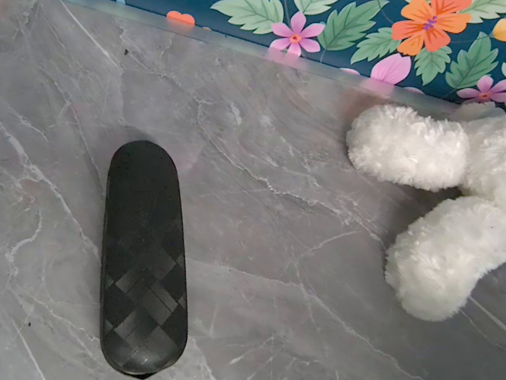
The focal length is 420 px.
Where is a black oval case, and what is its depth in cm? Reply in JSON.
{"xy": [143, 256], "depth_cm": 30.3}
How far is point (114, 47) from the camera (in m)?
0.427
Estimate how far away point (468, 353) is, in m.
0.367
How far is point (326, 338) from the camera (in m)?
0.344
